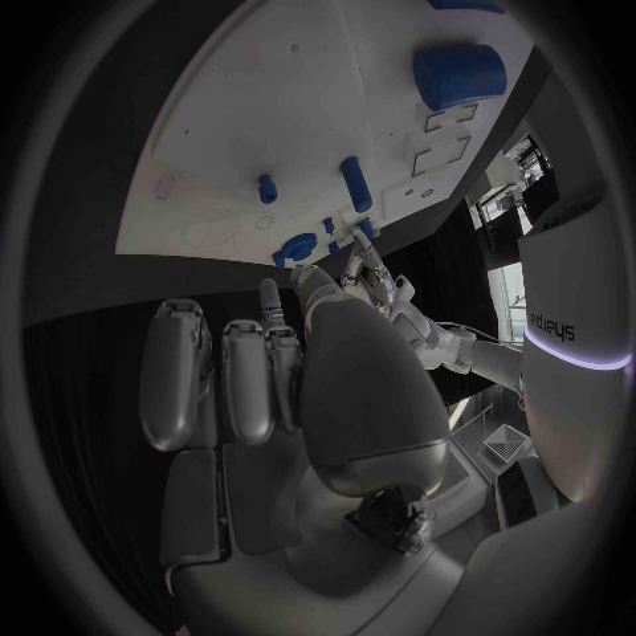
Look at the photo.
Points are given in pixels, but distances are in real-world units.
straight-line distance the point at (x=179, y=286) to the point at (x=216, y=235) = 14 centimetres.
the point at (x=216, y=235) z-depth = 18 centimetres.
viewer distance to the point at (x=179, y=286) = 24 centimetres.
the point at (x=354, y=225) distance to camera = 28 centimetres.
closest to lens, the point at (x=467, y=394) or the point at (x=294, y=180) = The point at (x=294, y=180).
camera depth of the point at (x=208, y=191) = 12 centimetres.
